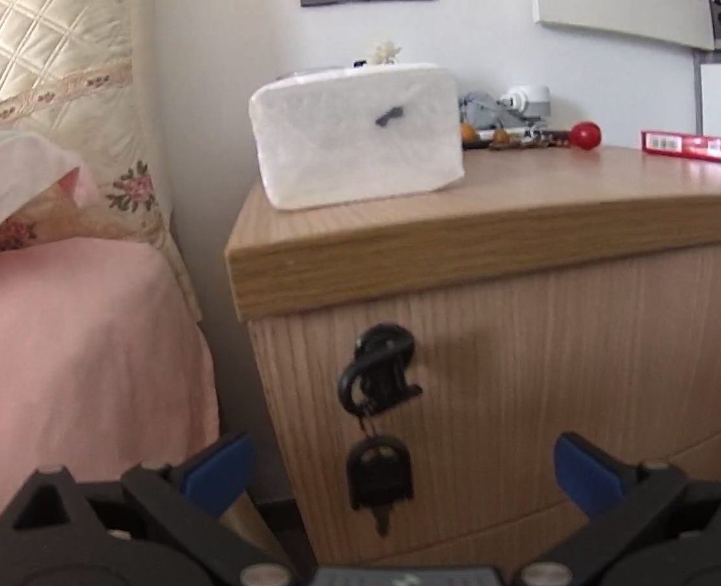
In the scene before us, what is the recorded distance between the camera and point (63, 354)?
22.4 centimetres

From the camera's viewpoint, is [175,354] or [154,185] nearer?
[175,354]

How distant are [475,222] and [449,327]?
0.04 metres

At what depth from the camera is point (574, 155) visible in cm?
35.4

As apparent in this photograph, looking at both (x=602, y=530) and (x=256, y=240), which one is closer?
(x=602, y=530)

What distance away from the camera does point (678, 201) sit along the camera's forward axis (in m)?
0.17

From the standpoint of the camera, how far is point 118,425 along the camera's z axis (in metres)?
0.25

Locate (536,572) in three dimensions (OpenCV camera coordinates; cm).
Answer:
(2.4, 4.0, 5.6)

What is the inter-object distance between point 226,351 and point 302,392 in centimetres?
50.8

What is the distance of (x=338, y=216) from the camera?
0.18 meters

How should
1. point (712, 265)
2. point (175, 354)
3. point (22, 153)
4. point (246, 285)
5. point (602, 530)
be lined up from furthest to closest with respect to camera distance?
point (175, 354), point (22, 153), point (712, 265), point (246, 285), point (602, 530)

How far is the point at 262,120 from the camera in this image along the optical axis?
0.19m

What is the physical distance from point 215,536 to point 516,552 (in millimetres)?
234

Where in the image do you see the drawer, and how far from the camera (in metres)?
[543,387], 0.202 metres

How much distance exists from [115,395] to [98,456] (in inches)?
2.01

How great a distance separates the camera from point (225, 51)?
531mm

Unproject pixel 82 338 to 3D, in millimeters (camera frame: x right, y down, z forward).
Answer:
(-165, 24, 248)

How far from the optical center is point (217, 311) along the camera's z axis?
636 mm
